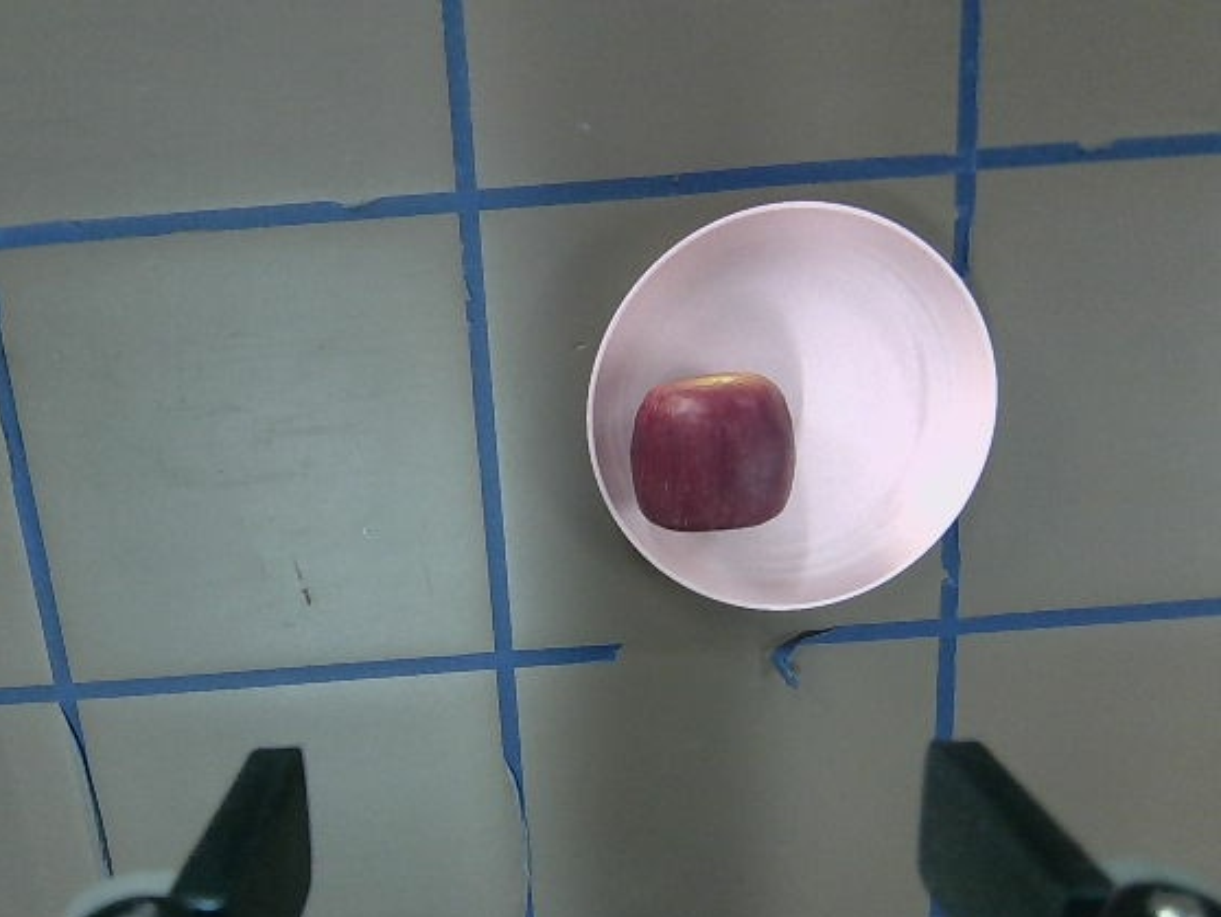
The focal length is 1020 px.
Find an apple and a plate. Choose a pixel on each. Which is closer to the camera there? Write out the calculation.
Apple: pixel (712, 451), depth ≈ 44.4 cm
Plate: pixel (880, 397), depth ≈ 50.9 cm
Compare the depths: 44.4 < 50.9
Answer: apple
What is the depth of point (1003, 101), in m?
0.480
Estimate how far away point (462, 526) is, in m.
0.530
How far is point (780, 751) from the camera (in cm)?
56.5
